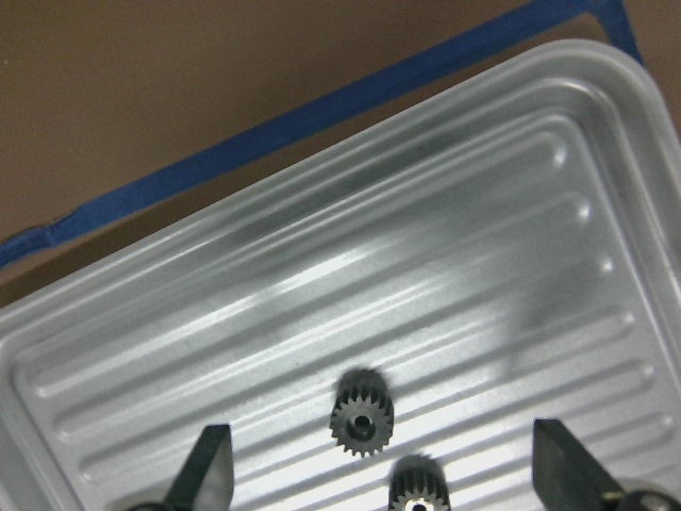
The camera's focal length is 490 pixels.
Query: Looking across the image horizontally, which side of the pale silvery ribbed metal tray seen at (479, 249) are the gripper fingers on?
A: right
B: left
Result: B
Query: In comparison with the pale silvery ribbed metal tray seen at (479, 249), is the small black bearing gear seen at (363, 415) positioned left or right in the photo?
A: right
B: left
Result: B
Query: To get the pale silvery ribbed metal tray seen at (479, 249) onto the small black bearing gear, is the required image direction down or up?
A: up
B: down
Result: B
